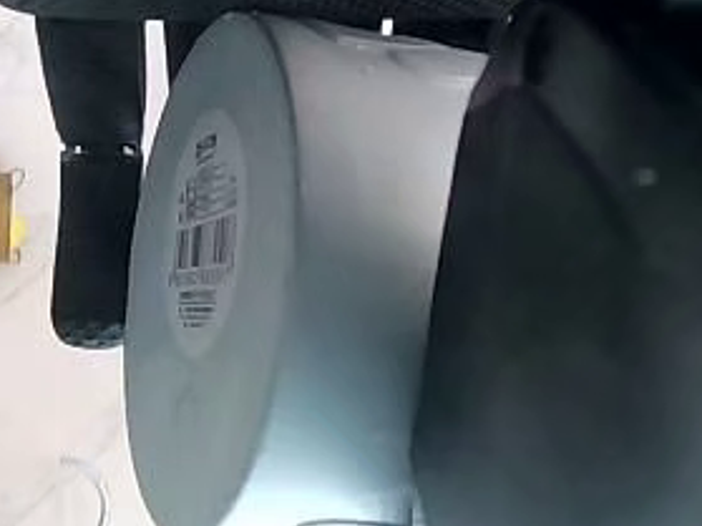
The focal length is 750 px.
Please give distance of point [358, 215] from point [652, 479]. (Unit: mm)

approximately 32mm

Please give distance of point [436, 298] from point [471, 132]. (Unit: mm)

approximately 16mm

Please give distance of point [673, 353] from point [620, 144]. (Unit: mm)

approximately 13mm

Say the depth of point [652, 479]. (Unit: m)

approximately 0.052m

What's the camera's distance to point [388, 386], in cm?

approximately 7.1cm

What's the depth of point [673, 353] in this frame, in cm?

approximately 4.9cm

